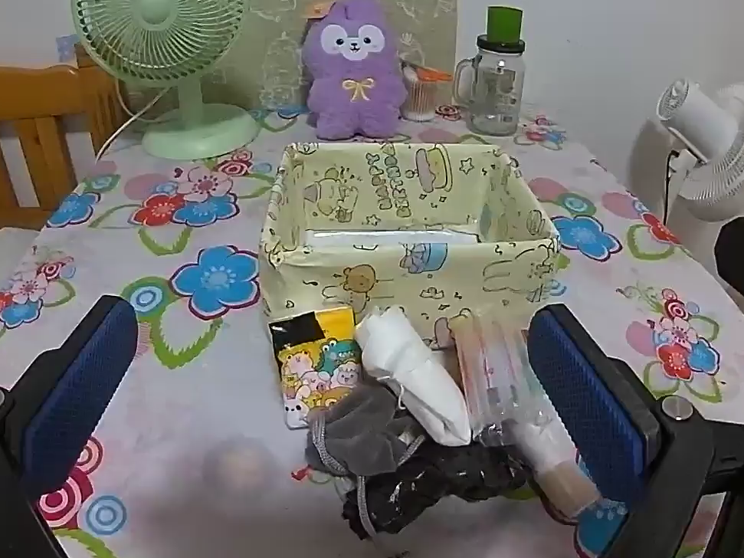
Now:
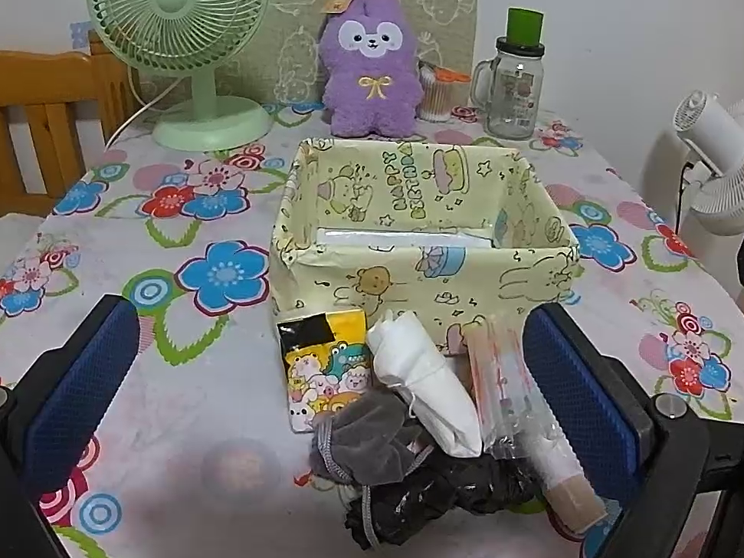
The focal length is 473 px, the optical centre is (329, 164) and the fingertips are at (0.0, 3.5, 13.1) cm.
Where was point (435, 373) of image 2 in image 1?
[422, 365]
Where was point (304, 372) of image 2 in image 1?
[297, 370]
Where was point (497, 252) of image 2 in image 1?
[480, 247]
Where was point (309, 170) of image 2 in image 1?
[294, 174]
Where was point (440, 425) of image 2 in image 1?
[430, 415]
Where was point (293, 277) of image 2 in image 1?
[281, 278]
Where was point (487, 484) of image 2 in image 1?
[478, 471]
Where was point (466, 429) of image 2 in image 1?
[455, 418]
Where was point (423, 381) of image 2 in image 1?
[410, 374]
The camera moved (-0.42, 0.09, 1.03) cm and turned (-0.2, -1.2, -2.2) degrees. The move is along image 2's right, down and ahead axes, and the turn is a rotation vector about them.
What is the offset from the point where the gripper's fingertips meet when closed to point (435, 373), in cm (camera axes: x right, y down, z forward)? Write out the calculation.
Same point in image 1: (422, 365)
Lens distortion: too large to triangulate
Depth ≈ 21.8 cm
Right of the camera ≈ 5.4 cm
Down from the camera ≈ 10.5 cm
From the fingertips = (right, down, depth) - fingertips = (5.4, 10.5, 21.8) - (0.0, 3.5, 13.1) = (5.4, 7.0, 8.7) cm
Between the fingers? no
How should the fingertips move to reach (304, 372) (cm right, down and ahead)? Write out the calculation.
Same point in image 1: (297, 370)
Lens distortion: small
Without the rotation = (297, 370) rotated by (0.2, 1.2, 2.2) degrees = (299, 367)
Disparity in x = 299 - 304 = -5 px, too small to triangulate
Depth ≈ 25.3 cm
Right of the camera ≈ -1.4 cm
Down from the camera ≈ 12.0 cm
From the fingertips = (right, down, depth) - fingertips = (-1.4, 12.0, 25.3) - (0.0, 3.5, 13.1) = (-1.4, 8.5, 12.2) cm
Between the fingers? no
